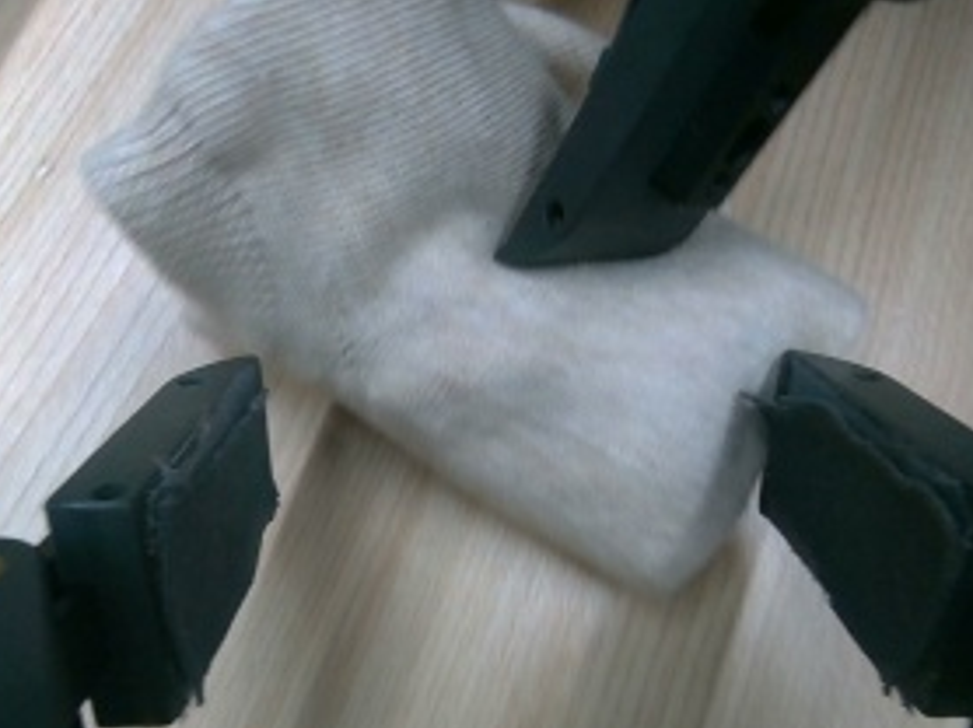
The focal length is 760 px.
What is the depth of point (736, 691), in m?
0.11
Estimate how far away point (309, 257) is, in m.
0.09
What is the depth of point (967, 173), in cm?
12.7
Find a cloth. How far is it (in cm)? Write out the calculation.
Position in the image: (323, 162)
Opposite edges: (184, 46), (741, 403)
Span in pixels = sqrt((741 - 184)**2 + (403 - 46)**2) = 662 px
Physical span ~ 7.1 cm
Depth = focal length * physical span / span in pixels = 760 * 7.1 / 662 = 8.2 cm
